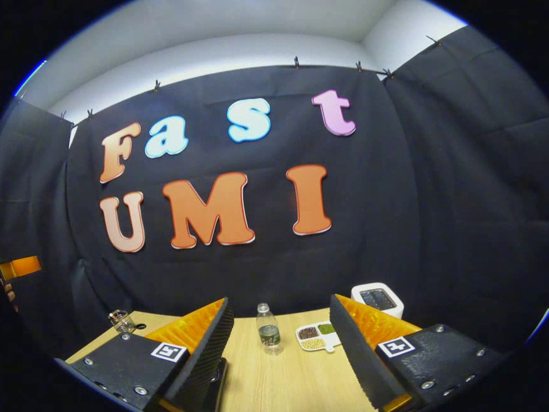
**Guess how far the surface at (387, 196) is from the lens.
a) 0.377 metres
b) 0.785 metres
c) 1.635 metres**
b

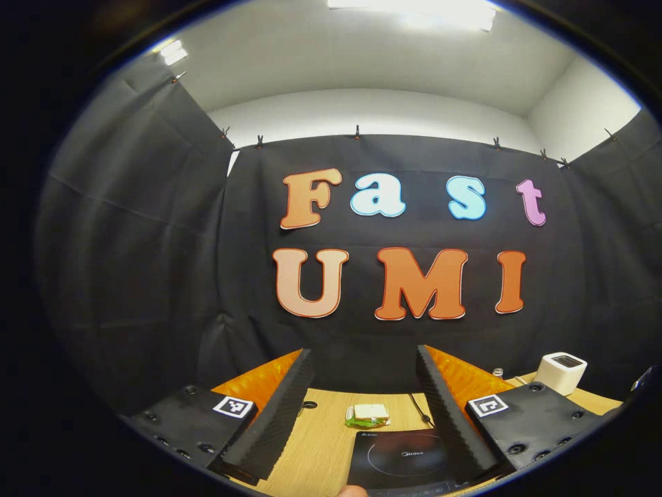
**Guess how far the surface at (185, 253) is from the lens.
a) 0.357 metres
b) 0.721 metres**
b

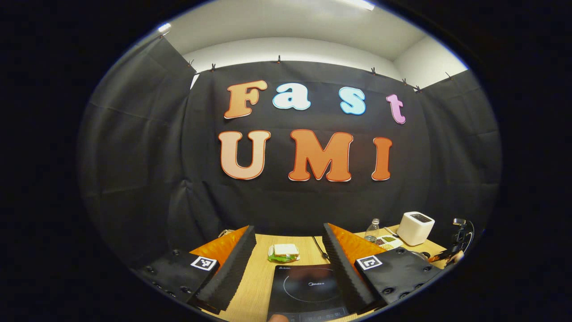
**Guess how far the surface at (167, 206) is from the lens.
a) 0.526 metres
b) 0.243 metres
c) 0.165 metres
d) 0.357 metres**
a

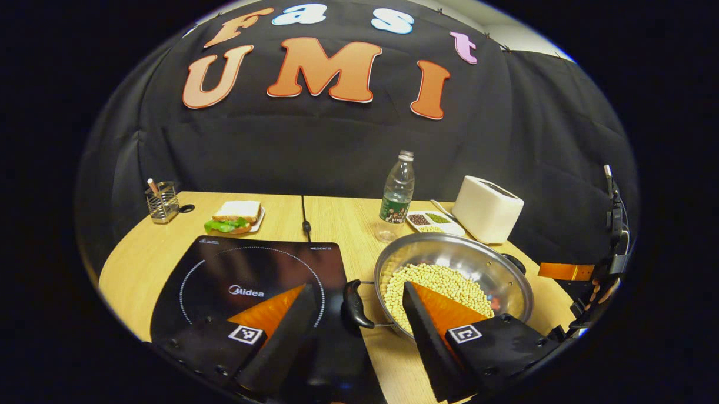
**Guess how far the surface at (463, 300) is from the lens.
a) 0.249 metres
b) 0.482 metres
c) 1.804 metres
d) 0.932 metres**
a

